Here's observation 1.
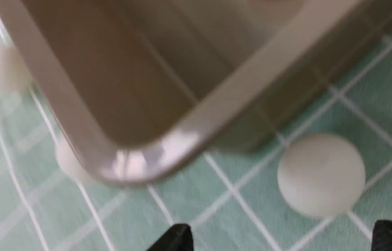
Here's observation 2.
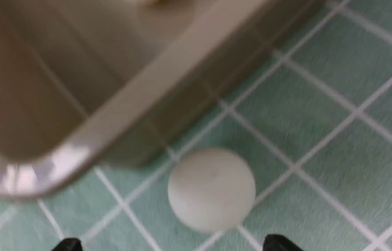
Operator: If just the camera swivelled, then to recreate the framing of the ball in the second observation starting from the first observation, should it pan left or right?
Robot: right
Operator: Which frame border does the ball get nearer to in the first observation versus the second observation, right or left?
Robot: right
